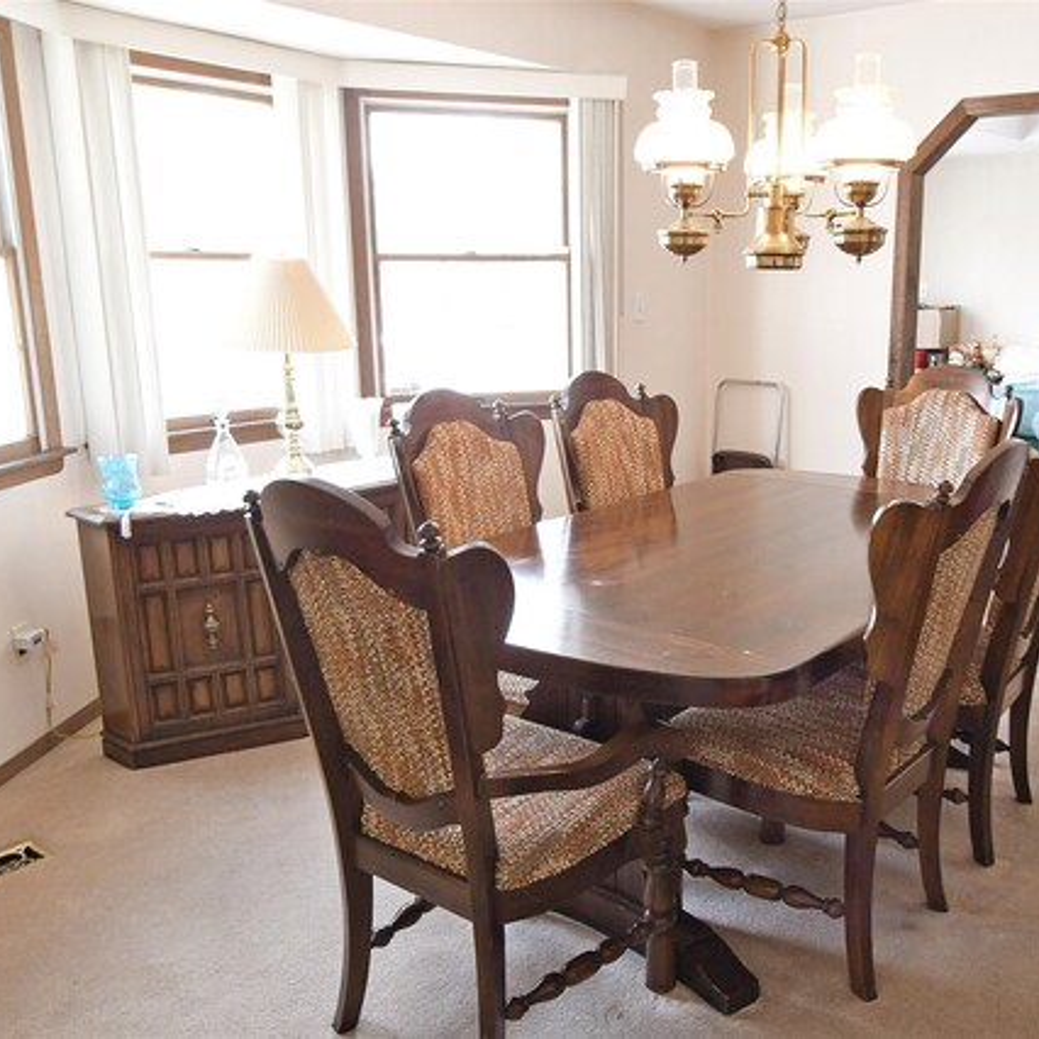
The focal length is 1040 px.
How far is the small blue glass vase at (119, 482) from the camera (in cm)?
296.5
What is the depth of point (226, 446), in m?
3.295
